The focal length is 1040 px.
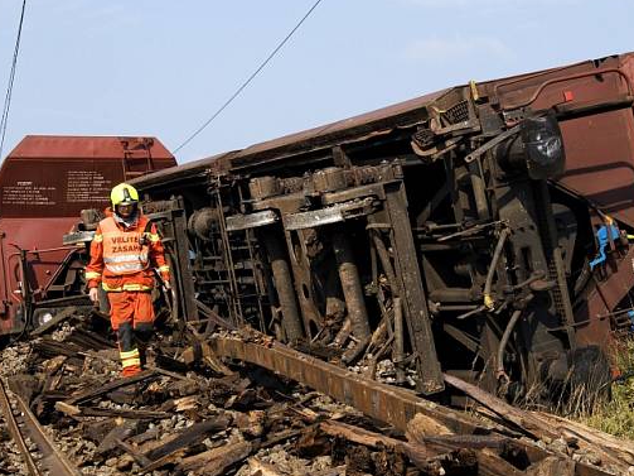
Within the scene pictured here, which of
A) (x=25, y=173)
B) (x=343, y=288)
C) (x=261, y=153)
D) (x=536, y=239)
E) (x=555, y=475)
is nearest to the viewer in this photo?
(x=555, y=475)

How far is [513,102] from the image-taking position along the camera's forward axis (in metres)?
8.24

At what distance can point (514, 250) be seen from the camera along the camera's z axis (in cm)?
749

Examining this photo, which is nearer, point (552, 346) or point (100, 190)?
point (552, 346)

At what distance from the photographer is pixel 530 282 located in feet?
24.2

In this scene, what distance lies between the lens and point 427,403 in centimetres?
592

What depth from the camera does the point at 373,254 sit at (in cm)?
858

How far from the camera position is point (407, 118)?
26.0 feet

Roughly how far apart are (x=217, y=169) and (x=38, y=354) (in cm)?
411

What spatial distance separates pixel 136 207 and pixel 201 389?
2.56 meters

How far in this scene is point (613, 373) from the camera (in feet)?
25.4

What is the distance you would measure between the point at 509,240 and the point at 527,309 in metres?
0.55

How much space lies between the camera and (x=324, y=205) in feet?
27.6

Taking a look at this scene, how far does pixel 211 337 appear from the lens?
36.0ft

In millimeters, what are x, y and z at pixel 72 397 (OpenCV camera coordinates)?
(-2442, 1592, 10560)

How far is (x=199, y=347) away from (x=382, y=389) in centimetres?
502

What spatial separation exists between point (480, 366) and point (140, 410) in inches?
121

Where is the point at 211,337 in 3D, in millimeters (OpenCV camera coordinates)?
(-1105, 1043, 10975)

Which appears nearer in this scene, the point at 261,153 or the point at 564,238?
the point at 564,238

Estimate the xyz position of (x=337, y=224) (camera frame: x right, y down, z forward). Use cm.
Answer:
(17, -12, 891)

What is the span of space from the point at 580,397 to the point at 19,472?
14.0ft

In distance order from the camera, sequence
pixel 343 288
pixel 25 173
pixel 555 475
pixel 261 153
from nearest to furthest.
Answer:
pixel 555 475 → pixel 343 288 → pixel 261 153 → pixel 25 173

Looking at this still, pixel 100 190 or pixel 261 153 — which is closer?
pixel 261 153
